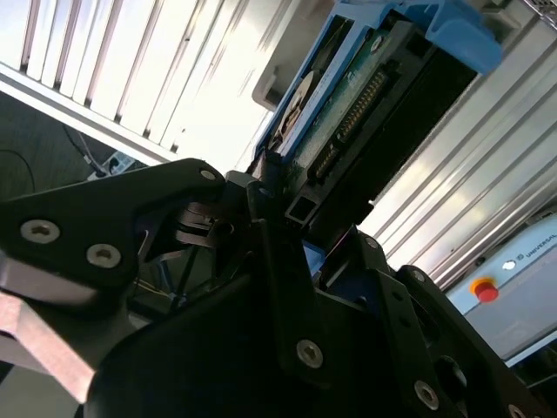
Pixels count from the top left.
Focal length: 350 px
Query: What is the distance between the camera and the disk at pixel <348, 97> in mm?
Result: 114 millimeters
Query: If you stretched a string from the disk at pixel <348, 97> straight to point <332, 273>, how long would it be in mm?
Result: 64 millimeters
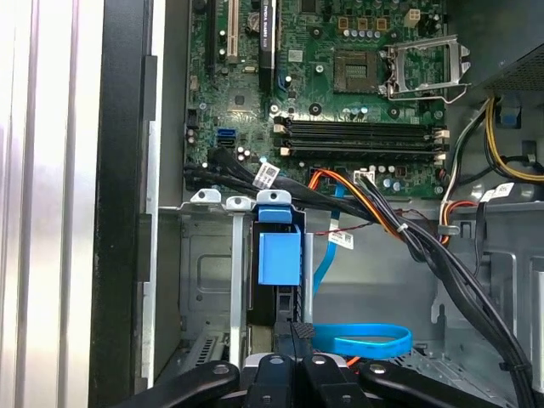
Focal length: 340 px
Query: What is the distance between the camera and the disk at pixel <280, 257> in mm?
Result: 168 millimeters
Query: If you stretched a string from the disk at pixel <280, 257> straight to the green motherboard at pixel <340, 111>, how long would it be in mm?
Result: 198 millimeters
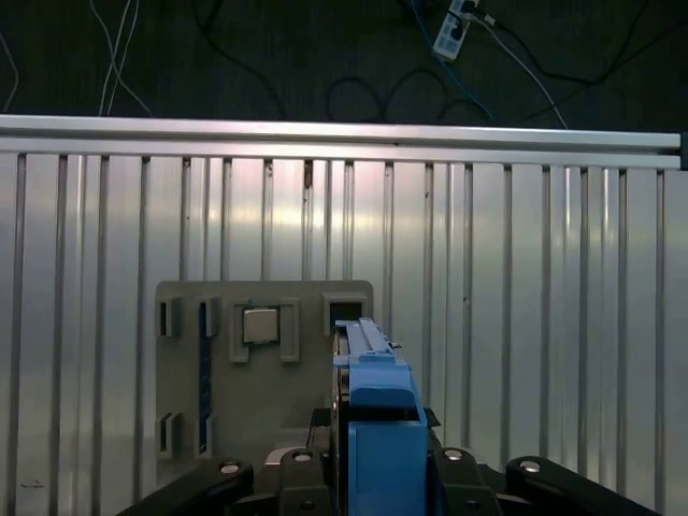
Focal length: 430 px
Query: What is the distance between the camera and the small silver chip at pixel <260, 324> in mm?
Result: 399 millimeters
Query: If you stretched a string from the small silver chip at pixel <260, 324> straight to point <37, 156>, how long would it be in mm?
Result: 275 millimeters
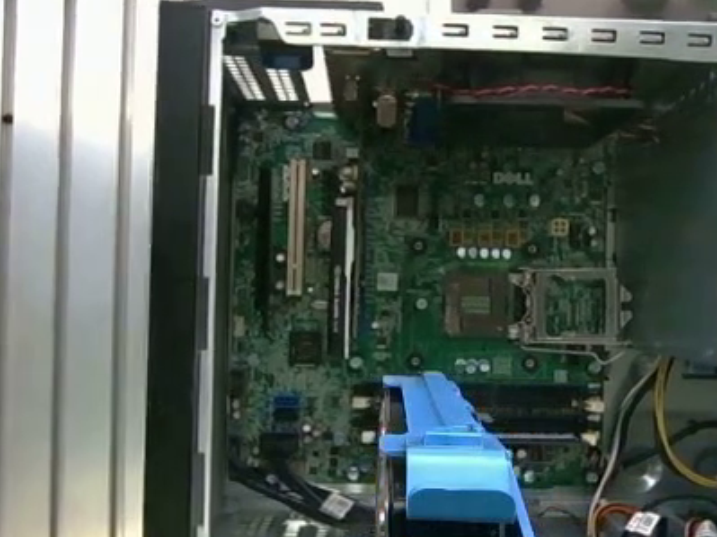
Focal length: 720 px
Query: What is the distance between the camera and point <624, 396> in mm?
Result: 464 millimeters
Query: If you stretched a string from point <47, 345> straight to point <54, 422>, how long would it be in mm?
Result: 52 millimeters
